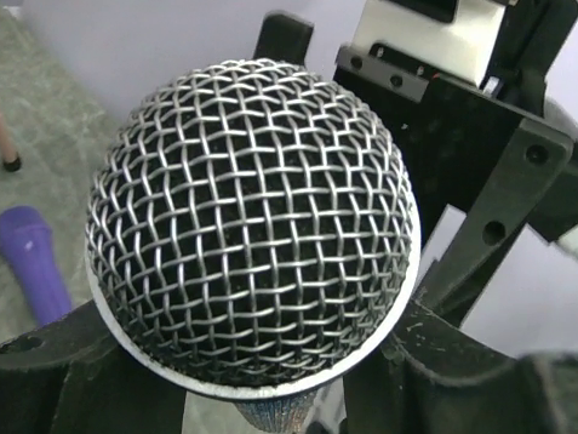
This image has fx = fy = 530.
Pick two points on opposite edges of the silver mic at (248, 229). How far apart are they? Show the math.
True size ≈ 5.6 cm
Endpoints: (109, 152), (400, 314)
Apparent size = √((400 − 109)² + (314 − 152)²) = 333 px
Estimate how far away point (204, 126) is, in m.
0.082
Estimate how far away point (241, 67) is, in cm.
8.9
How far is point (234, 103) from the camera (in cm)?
8.4
